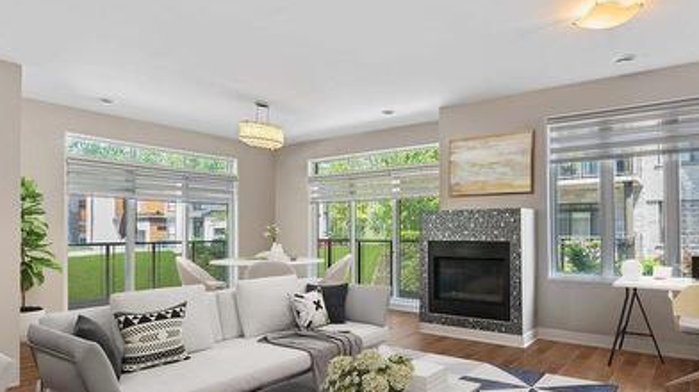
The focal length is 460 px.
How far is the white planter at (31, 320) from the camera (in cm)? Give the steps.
Endpoints: (44, 309), (20, 341)
Physical size: about 40.7 cm
Size in the image = sqrt((44 - 20)^2 + (341 - 309)^2) = 40 px
Distance = focal length * physical size / size in the image = 460 * 40.7 / 40 = 468.1 cm
